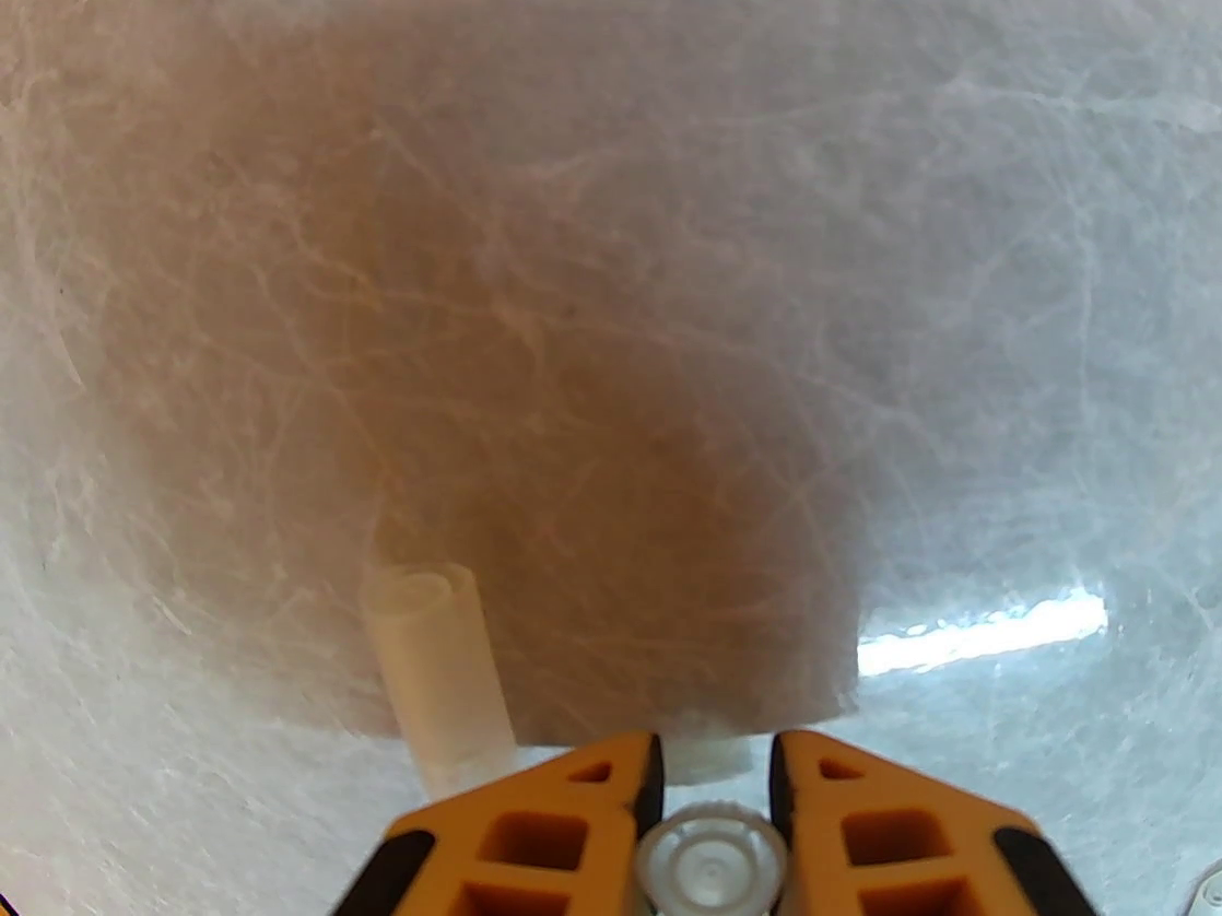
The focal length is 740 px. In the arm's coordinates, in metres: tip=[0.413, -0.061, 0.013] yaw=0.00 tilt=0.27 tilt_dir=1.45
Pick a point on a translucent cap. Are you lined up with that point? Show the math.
Translucent cap: pixel (716, 859)
Going straight down, the gripper lands at: (658, 723)
Error right in the image ≈ 0.005 m
Error up in the image ≈ 0.003 m
Image right, in the arm's axes = (cos(yaw), sin(yaw)) = (cos(0.00), sin(0.00)) = (1.000, 0.000)
Image up, in the arm's axes = (-sin(yaw), cos(yaw)) = (0.000, 1.000)
Move = error right * image right + error up * image up = 0.005 * (1.000, 0.000) + 0.003 * (0.000, 1.000) = (0.005, 0.003) m
Goal = tip + move = (0.413, -0.061) + (0.005, 0.003) = (0.418, -0.058) m
Length of the move = sqrt(0.005^2 + 0.003^2) = 0.006 m
Lined up (within 0.02 m)? 0.006 < 0.02, so yes
